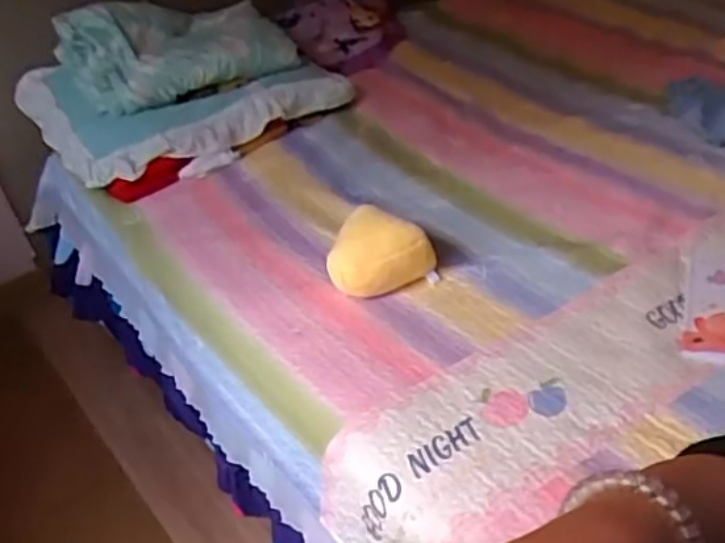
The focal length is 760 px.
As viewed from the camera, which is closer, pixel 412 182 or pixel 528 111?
pixel 412 182

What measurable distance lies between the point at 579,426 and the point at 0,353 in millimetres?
1712

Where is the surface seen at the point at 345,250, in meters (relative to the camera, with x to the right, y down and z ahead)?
(-0.028, -0.035, 1.359)

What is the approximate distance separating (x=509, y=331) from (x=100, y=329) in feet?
4.065

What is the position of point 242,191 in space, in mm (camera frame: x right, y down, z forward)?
(-265, -176, 1747)

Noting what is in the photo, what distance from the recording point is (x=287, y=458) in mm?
1275

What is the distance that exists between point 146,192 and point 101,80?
0.853 ft

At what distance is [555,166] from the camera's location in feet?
5.845

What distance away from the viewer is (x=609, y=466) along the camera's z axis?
1034 millimetres

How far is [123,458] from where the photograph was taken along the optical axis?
1.930 m

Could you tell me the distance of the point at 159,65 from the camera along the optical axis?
187.1 centimetres

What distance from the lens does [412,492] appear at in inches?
40.25

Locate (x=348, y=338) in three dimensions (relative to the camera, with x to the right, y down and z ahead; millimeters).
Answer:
(-23, 116, 1298)

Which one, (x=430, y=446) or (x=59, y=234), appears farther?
(x=59, y=234)

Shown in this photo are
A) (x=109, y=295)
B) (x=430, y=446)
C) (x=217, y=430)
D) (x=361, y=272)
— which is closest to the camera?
(x=430, y=446)

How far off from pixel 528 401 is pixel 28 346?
1.563 m

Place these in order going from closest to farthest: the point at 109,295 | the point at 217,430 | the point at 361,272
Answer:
1. the point at 361,272
2. the point at 217,430
3. the point at 109,295

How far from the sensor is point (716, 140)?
5.966 feet

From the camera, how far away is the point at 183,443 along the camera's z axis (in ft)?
6.194

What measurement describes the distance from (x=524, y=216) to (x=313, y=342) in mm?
599

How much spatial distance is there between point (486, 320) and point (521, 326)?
6.5 cm

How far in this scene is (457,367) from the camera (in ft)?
3.996

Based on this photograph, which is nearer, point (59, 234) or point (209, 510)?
point (209, 510)
